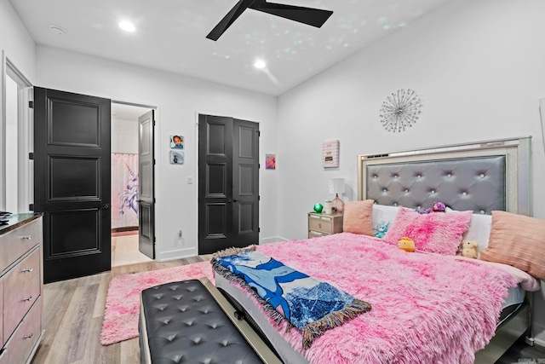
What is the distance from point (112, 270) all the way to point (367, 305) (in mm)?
3598

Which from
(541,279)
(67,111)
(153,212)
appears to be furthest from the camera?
(153,212)

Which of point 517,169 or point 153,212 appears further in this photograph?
point 153,212

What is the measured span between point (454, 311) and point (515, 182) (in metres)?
1.50

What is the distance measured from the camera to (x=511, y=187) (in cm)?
209

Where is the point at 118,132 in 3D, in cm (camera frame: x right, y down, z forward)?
(-375, -120, 629)

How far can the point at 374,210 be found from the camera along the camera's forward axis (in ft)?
9.87

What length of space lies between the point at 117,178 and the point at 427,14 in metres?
6.70

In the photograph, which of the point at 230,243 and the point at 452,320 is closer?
the point at 452,320

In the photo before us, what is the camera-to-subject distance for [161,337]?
50.9 inches

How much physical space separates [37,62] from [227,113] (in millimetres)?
2546

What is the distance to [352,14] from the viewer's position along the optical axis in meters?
2.65

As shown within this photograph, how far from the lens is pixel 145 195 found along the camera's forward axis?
4301 mm

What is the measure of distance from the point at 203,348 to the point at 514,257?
83.7 inches

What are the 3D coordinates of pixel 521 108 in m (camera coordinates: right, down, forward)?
(2.01, -0.59, 2.08)

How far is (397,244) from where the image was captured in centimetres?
244

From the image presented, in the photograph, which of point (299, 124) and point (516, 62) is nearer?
point (516, 62)

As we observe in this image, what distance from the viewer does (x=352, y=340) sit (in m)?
0.98

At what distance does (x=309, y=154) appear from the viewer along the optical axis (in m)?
4.39

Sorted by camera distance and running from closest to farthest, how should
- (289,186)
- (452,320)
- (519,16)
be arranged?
(452,320) → (519,16) → (289,186)

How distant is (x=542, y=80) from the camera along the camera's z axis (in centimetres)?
198

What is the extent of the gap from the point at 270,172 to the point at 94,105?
2.99 m

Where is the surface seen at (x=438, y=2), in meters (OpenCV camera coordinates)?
(1.62, -1.75, 2.51)
